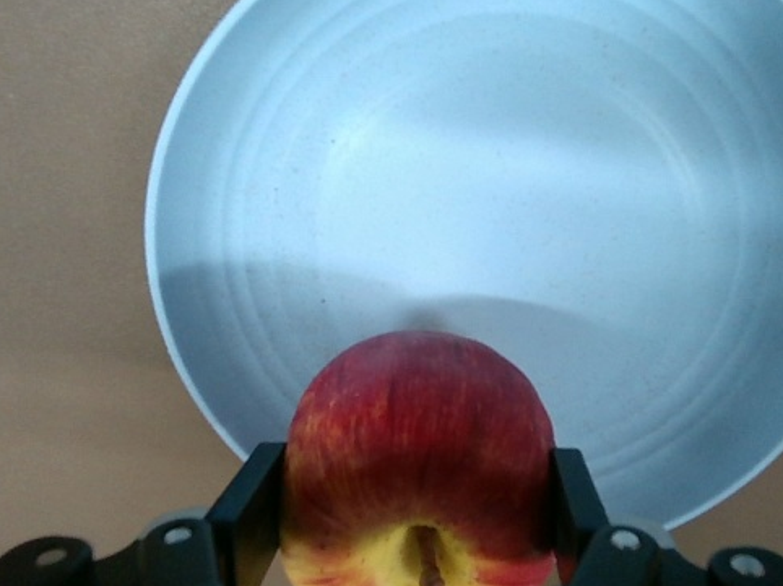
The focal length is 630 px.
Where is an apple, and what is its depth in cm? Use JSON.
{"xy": [415, 533], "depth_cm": 13.8}
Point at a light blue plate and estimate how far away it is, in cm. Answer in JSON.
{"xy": [530, 119], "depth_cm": 17.5}
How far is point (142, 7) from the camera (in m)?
0.17
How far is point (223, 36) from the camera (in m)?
0.15
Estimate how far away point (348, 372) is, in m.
0.14
